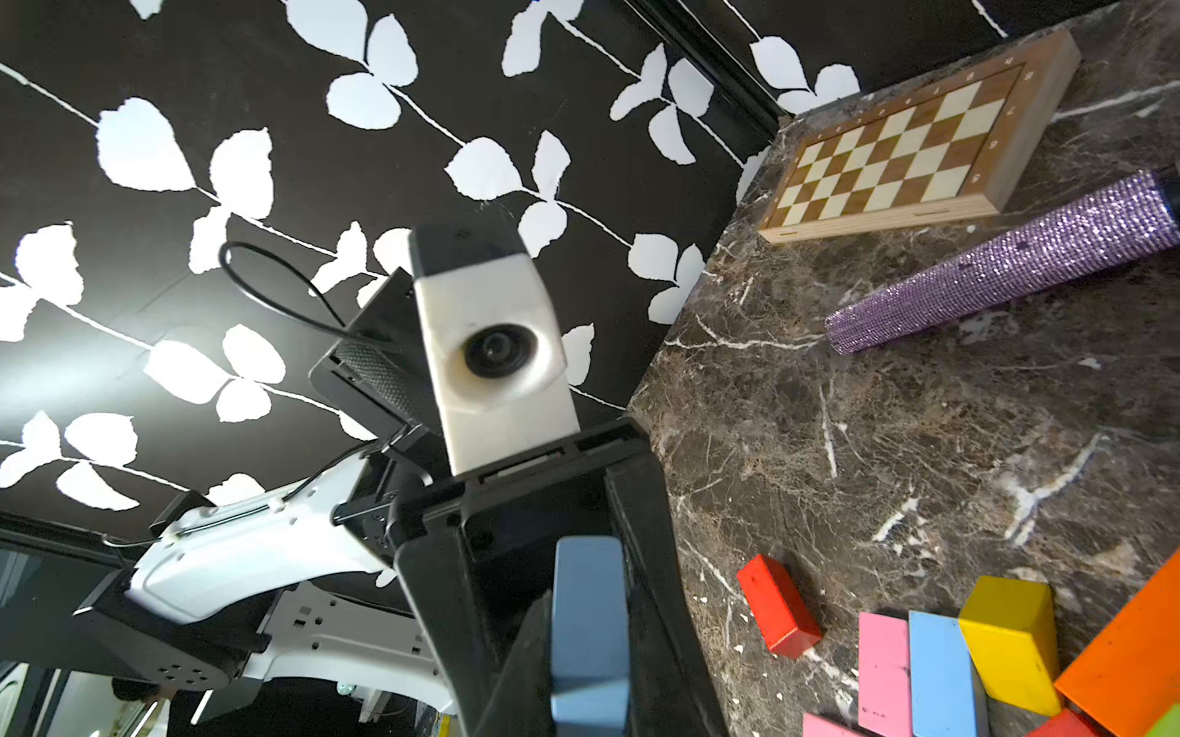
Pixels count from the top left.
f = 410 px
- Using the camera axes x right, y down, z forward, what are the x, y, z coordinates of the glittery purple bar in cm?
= (27.5, -6.3, 25.0)
